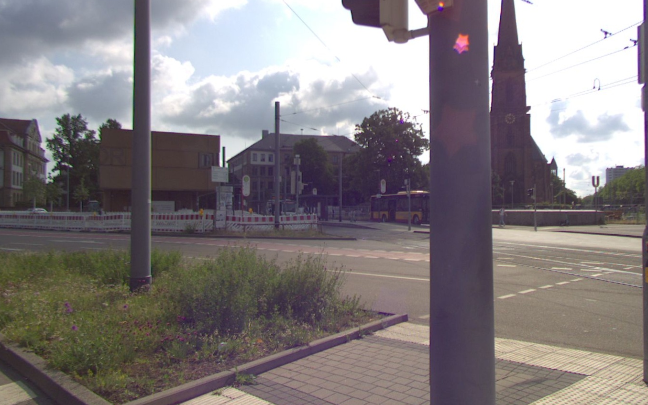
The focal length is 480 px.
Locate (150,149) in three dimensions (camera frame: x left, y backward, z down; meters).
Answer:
(13.77, -39.65, -4.09)

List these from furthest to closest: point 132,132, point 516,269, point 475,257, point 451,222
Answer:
point 132,132, point 451,222, point 475,257, point 516,269

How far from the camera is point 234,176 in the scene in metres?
24.1

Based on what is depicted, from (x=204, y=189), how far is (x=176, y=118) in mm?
35095

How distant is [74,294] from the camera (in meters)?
7.61

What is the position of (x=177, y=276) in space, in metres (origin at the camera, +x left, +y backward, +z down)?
(1.97, -6.72, 0.98)

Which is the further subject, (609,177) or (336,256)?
(609,177)

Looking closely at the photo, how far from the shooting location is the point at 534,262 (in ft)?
40.4

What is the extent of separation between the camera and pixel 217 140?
41.4 metres

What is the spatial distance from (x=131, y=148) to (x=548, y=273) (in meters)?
35.7

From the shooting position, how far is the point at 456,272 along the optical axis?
10.5 meters

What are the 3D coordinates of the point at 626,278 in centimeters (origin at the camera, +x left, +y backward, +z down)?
(-615, -919, 151)

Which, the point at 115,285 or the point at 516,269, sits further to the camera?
the point at 516,269

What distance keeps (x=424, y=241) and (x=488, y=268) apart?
9.63m

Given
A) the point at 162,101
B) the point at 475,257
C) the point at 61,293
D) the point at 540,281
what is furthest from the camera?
the point at 475,257

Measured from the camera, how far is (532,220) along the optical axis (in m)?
40.5

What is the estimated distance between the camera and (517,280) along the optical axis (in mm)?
9285

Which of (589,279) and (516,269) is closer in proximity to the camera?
(589,279)

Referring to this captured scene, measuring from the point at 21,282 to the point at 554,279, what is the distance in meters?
9.30

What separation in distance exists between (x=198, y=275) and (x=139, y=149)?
33650 mm

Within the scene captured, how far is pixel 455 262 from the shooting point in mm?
12483

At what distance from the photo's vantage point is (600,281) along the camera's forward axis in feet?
29.6

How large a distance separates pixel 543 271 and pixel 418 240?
10.9 meters
